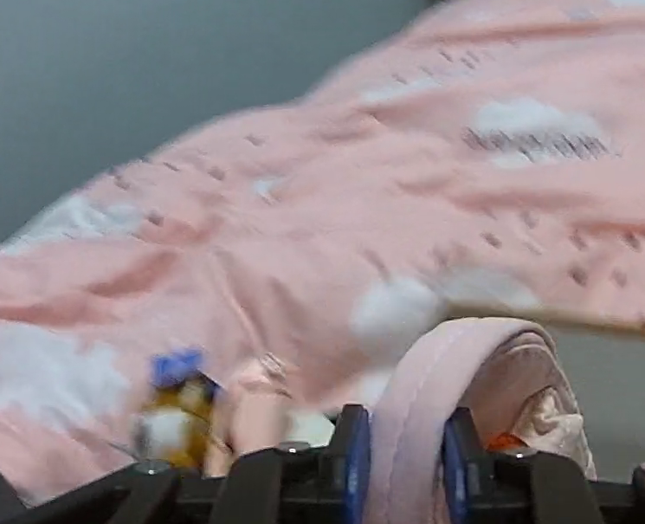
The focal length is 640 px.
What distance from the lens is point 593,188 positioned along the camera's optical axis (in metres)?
0.591

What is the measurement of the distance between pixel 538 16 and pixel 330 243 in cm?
75.0

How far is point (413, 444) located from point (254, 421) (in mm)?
289

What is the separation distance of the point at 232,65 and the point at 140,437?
1553mm

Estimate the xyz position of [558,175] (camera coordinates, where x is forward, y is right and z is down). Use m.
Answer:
(0.625, 0.238, -0.089)

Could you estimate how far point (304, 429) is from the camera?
0.427 meters

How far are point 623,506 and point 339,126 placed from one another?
0.750 m

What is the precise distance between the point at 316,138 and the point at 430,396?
0.689m

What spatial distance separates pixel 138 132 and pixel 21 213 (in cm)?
37.8

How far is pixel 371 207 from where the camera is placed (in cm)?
64.2

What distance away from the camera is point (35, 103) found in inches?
55.79

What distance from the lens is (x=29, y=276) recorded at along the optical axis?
57.7cm

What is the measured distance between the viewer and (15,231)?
1.443 metres

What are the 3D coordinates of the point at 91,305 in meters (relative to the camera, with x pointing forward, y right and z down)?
(0.570, -0.213, 0.039)

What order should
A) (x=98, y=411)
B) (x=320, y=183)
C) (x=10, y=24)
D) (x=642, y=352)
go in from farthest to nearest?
(x=10, y=24), (x=320, y=183), (x=98, y=411), (x=642, y=352)

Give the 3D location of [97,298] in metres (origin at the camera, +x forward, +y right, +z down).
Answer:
(0.576, -0.208, 0.033)

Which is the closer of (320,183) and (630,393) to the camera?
(630,393)

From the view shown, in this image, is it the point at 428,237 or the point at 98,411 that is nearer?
the point at 98,411

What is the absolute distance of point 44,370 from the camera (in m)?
0.479

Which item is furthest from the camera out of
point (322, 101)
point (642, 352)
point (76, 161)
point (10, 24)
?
point (76, 161)

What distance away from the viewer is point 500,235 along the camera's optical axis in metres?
0.531

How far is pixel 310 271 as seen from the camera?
21.03 inches

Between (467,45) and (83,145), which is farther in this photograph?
(83,145)
